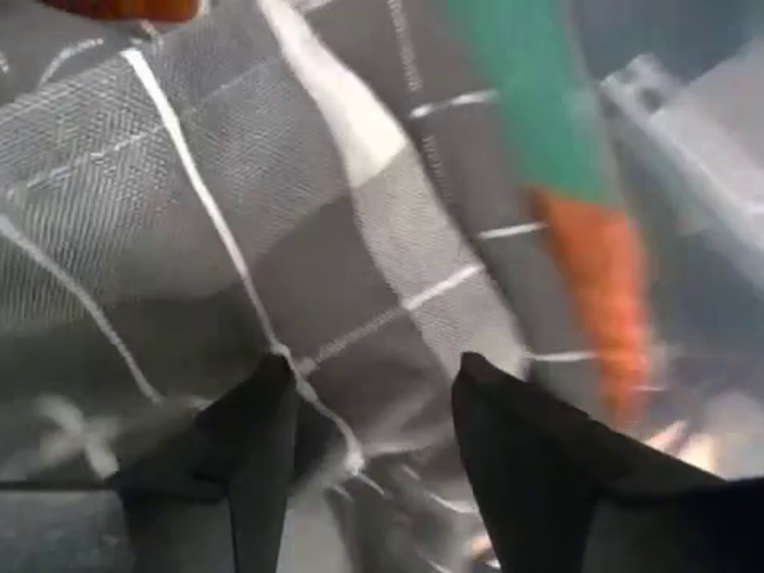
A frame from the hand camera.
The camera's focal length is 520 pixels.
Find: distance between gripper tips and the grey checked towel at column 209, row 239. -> 0.045 m.
